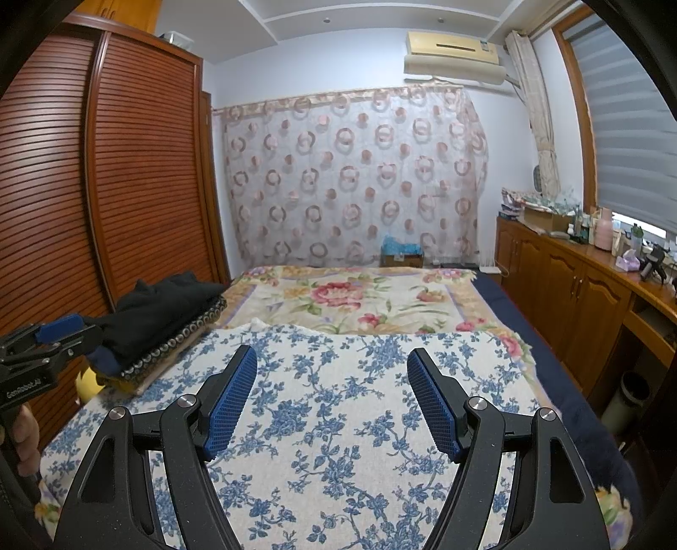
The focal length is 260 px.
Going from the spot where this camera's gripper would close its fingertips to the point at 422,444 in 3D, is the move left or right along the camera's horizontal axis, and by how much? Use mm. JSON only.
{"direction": "right", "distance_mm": 98}

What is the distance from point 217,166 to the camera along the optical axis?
2.064 m

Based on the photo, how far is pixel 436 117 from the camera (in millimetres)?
1667

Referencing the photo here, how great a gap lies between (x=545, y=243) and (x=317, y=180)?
1762 mm

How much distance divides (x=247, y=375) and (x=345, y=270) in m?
1.478

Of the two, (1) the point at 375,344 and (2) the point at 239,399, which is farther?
(1) the point at 375,344

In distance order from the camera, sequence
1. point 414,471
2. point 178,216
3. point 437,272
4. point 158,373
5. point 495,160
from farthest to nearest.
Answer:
1. point 495,160
2. point 437,272
3. point 178,216
4. point 158,373
5. point 414,471

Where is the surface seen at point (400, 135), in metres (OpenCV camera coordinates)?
(0.542, -1.153, 1.794)

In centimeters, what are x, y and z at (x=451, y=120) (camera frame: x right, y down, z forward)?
(96.0, -128.9, 164.5)

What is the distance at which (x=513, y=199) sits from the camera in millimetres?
1618

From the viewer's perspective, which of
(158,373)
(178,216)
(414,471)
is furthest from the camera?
(178,216)

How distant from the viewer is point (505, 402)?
0.258 m

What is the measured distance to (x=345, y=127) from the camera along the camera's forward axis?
72.44 inches

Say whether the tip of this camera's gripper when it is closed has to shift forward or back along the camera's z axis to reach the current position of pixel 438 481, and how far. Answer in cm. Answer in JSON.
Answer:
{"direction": "forward", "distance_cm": 5.5}

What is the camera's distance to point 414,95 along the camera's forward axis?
163.4cm

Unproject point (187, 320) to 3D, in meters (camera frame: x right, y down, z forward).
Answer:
(-0.266, 0.074, 0.425)

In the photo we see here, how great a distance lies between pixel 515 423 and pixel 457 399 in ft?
0.080

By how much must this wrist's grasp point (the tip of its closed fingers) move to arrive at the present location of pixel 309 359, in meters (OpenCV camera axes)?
(-0.036, 0.088, 0.271)

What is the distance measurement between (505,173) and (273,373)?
91.96 inches

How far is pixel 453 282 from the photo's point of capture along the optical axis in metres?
1.282

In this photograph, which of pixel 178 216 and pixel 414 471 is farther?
pixel 178 216

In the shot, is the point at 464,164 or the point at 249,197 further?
the point at 249,197

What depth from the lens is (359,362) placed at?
38.5 cm

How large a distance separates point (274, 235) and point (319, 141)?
901 mm

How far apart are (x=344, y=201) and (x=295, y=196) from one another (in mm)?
412

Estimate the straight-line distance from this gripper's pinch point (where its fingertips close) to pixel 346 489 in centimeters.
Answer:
17.8

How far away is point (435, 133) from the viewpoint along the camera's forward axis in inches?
67.81
